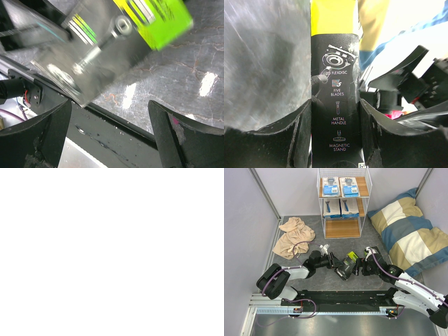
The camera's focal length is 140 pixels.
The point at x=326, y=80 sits 127 mm from the camera.
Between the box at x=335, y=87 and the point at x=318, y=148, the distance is 57 mm.
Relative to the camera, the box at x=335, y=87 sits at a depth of 126 mm.
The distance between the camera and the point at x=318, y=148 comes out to 121 mm.
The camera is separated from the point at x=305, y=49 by 256 mm.
